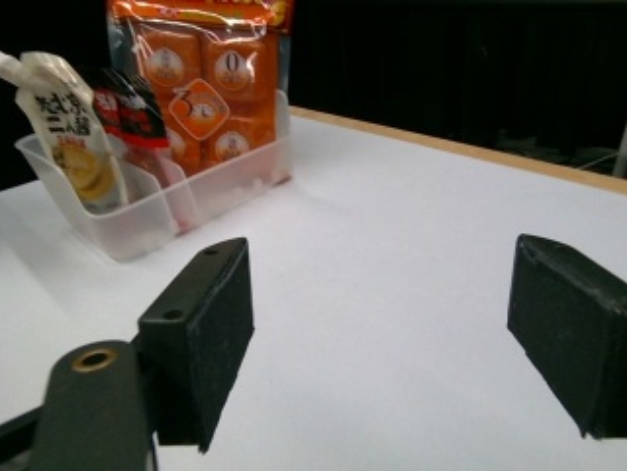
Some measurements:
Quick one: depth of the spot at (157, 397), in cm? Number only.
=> 7.0
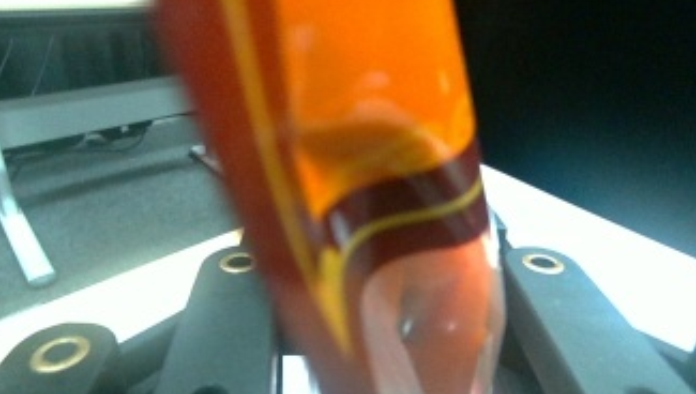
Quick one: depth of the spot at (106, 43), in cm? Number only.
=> 171.4
